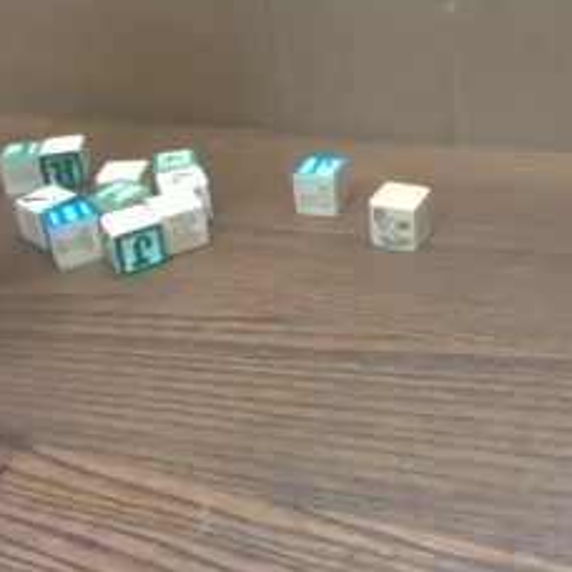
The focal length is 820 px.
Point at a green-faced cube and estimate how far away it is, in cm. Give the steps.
Pixel: (134, 232)
Opposite edges: (126, 208), (141, 269)
Apparent size = √((141 − 126)² + (269 − 208)²) = 63 px
Actual size ≈ 3.9 cm
Depth = focal length × actual size / apparent size = 820 × 3.9 / 63 = 50.8 cm
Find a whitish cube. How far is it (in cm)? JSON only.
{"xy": [33, 204], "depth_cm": 53.2}
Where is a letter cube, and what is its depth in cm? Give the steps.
Pixel: (400, 204)
Opposite edges: (400, 184), (400, 249)
Apparent size = 249 − 184 = 65 px
Actual size ≈ 4.0 cm
Depth = focal length × actual size / apparent size = 820 × 4.0 / 65 = 50.5 cm
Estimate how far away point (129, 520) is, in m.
0.33
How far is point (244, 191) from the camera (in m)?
0.60
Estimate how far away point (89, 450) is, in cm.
36.5
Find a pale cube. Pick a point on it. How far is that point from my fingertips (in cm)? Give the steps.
Where the fingertips would meet: at (344, 478), depth ≈ 9.5 cm
Pale cube: at (179, 206), depth ≈ 51.3 cm
Ahead = object depth − fingertip depth = 51.3 − 9.5 = 41.8 cm
Right of the fingertips ≈ -10.5 cm
Down from the fingertips ≈ -1.8 cm
Distance = √(ahead² + right² + down²) = √(41.8² + (-10.5)² + (-1.8)²) = 43.1 cm
